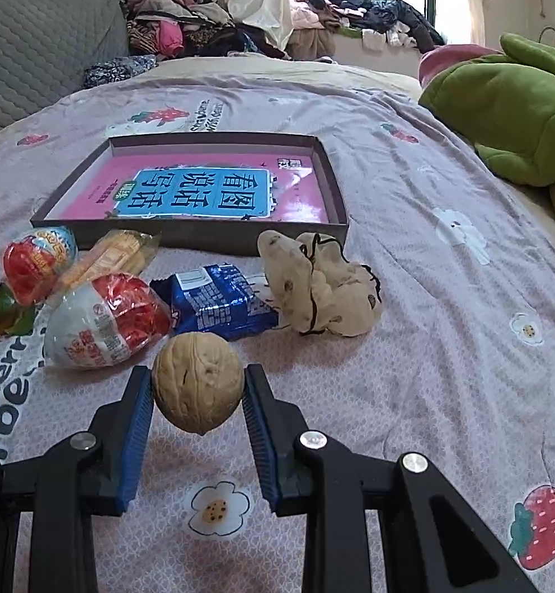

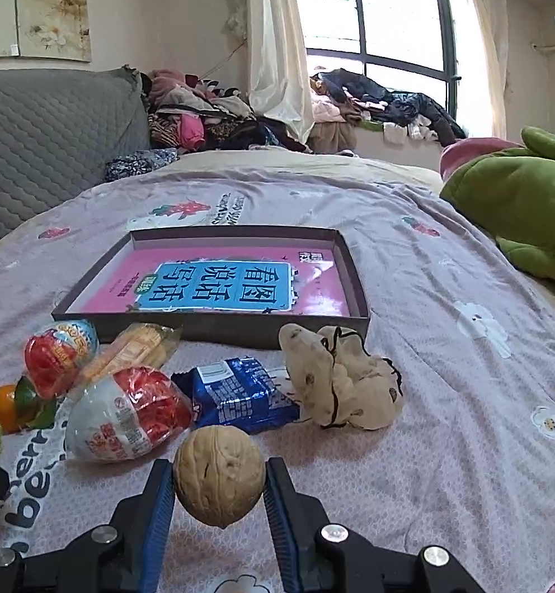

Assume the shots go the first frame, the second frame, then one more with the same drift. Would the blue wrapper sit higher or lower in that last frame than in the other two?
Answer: Lower.
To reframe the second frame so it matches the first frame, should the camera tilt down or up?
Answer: Down.
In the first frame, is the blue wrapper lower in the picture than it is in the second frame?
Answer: No.
